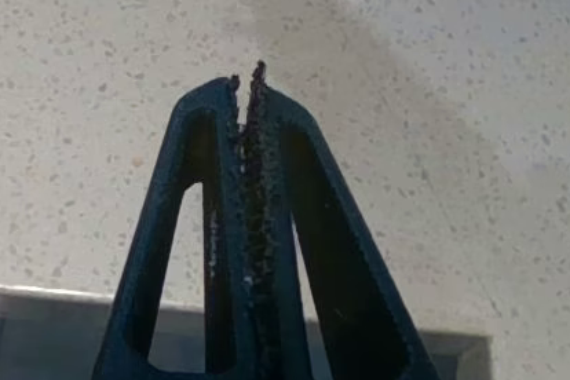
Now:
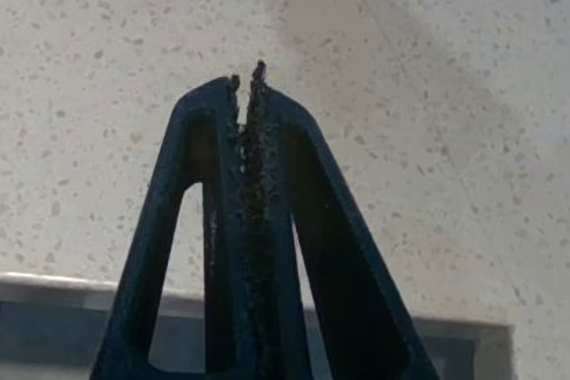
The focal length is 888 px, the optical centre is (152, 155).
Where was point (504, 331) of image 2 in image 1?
[483, 341]
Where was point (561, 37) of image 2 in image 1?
[529, 73]
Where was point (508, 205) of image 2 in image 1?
[484, 225]
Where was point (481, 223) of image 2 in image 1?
[459, 242]
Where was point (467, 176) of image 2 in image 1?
[445, 199]
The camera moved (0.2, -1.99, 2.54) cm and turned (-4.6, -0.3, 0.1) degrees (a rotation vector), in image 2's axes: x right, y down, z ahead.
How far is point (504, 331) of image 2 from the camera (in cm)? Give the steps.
Same point in image 1: (483, 341)
Lens distortion: small
Without the rotation = (483, 341) rotated by (4.6, 0.3, -0.1) degrees = (484, 267)
Disparity in y = 267 - 331 = -64 px
Pixels from centre = 267 - 155 = 112 px
Depth = (focal length * move down - pixels from centre * move ahead) / disparity = (888 * (-1.99) - 112 * 2.54) / (-64) = (-1767.12 - 284.48) / (-64) = -2051.6 / (-64) = 32.1 cm
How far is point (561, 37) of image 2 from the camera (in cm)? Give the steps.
Same point in image 1: (529, 73)
Lens distortion: small
Without the rotation = (529, 73) rotated by (4.6, 0.3, -0.1) degrees = (538, -1)
Disparity in y = -1 - 37 = -38 px
Pixels from centre = -1 - 155 = -156 px
Depth = (focal length * move down - pixels from centre * move ahead) / disparity = (888 * (-1.99) - (-156) * 2.54) / (-38) = (-1767.12 - (-396.24)) / (-38) = -1370.88 / (-38) = 36.1 cm
